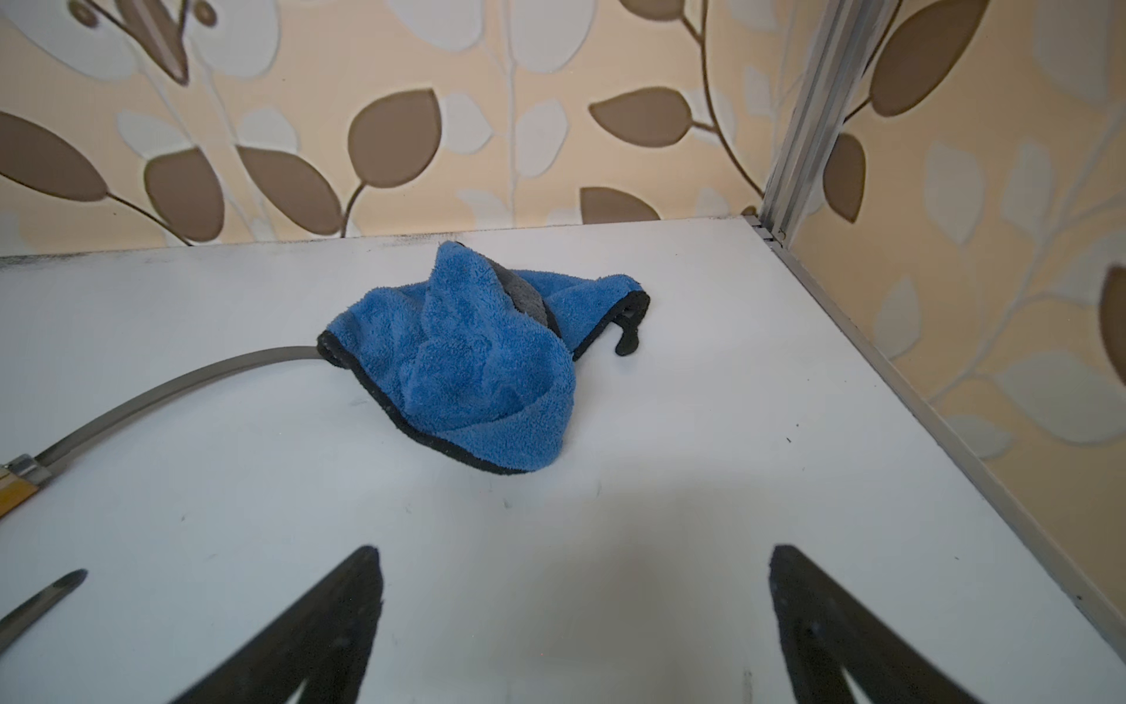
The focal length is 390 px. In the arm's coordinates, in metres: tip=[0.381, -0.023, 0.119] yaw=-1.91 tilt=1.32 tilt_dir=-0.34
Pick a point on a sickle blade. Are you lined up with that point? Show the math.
Sickle blade: pixel (183, 391)
Going straight down, the gripper lands at: (574, 684)
Offset right in the picture ≈ -0.278 m
Offset up in the picture ≈ 0.150 m
Picture right, in the arm's axes = (cos(yaw), sin(yaw)) = (cos(-1.91), sin(-1.91)) = (-0.333, -0.943)
Picture up, in the arm's axes = (-sin(yaw), cos(yaw)) = (0.943, -0.333)
Move = offset right × picture right + offset up × picture up = -0.278 × (-0.333, -0.943) + 0.150 × (0.943, -0.333) = (0.234, 0.212) m
Target = tip + move = (0.381, -0.023) + (0.234, 0.212) = (0.615, 0.189) m
Distance to move = √(0.234² + 0.212²) = 0.316 m
Lined up (within 0.02 m)? 0.316 ≥ 0.02, so no
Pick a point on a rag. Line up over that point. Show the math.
Rag: pixel (476, 359)
Going straight down, the gripper lands at: (574, 684)
Offset right in the picture ≈ -0.063 m
Offset up in the picture ≈ 0.144 m
Picture right, in the arm's axes = (cos(yaw), sin(yaw)) = (cos(-1.91), sin(-1.91)) = (-0.333, -0.943)
Picture up, in the arm's axes = (-sin(yaw), cos(yaw)) = (0.943, -0.333)
Move = offset right × picture right + offset up × picture up = -0.063 × (-0.333, -0.943) + 0.144 × (0.943, -0.333) = (0.157, 0.011) m
Target = tip + move = (0.381, -0.023) + (0.157, 0.011) = (0.538, -0.012) m
Distance to move = √(0.157² + 0.011²) = 0.157 m
Lined up before the move (within 0.02 m)? 0.157 ≥ 0.02, so no
